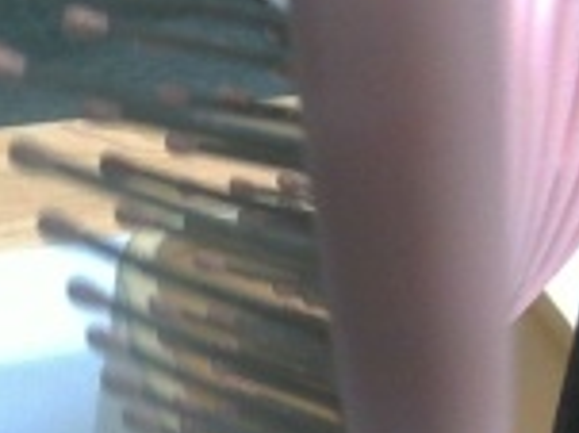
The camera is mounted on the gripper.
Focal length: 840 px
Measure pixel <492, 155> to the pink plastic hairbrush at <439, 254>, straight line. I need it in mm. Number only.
8
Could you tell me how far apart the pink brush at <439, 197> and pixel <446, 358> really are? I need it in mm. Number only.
13
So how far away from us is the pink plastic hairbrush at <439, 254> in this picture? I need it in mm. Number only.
64
